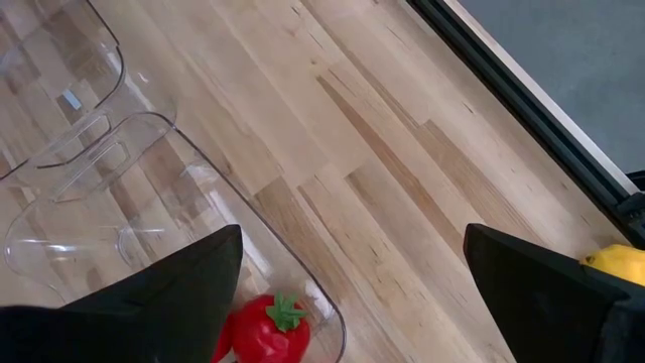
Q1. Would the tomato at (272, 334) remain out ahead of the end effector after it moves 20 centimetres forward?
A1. nope

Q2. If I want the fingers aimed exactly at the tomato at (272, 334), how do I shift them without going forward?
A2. left by 5.7 centimetres, then down by 15.7 centimetres

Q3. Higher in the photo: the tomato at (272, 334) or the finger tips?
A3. the finger tips

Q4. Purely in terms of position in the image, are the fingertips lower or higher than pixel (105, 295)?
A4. higher

